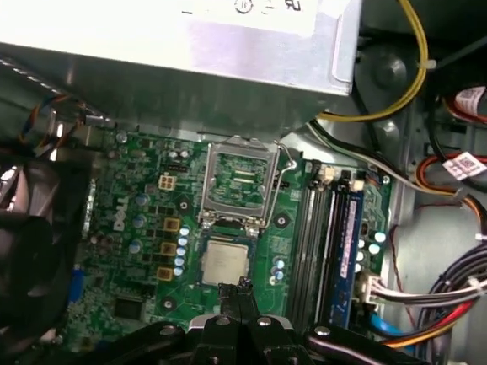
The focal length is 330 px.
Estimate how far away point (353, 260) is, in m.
0.223
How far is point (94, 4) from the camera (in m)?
0.117
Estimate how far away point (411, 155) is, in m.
0.262
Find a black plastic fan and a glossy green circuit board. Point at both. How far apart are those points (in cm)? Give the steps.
Black plastic fan: pixel (19, 238), depth ~ 14.6 cm
Glossy green circuit board: pixel (134, 282), depth ~ 25.3 cm
Difference across the image ~ 6.1 cm
Depth difference = 25.3 - 14.6 = 10.7 cm
Total distance = sqrt(difference across the image**2 + depth difference**2) = sqrt(6.1**2 + 10.7**2) = 12.3 cm
